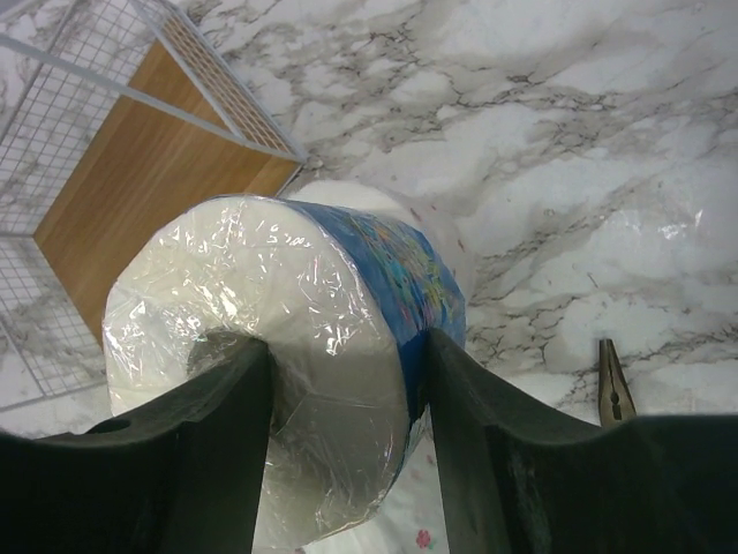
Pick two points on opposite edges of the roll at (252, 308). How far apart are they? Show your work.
Physical span: about 9.9 cm
Opposite edges: (165, 226), (407, 454)
Span in the image = sqrt((407 - 165)^2 + (454 - 226)^2) = 332 px
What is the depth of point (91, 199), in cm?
45.2
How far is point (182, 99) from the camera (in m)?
0.398
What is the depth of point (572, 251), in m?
0.299
